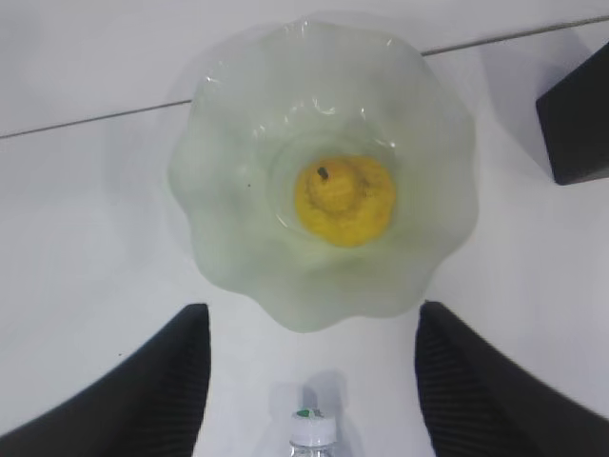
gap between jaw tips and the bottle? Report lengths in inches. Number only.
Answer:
9.2
